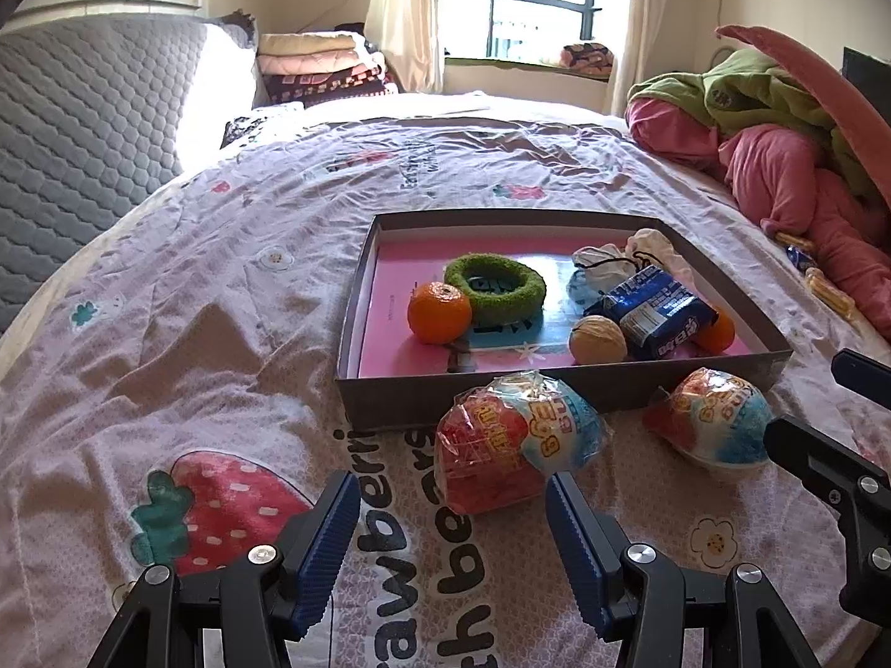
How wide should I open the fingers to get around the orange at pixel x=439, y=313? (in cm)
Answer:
approximately 3.9cm
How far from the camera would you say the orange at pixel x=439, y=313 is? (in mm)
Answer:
approximately 224mm
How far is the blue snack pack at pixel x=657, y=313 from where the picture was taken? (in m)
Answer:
approximately 0.215m
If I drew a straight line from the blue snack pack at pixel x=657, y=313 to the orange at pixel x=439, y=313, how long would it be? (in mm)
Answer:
approximately 136mm
